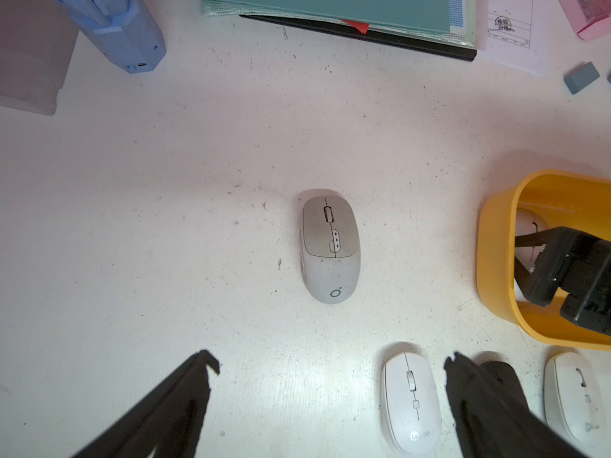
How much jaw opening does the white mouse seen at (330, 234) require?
6.0 cm.
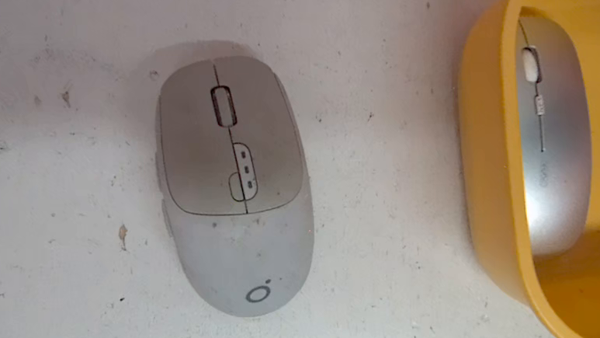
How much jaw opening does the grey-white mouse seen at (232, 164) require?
6.0 cm.
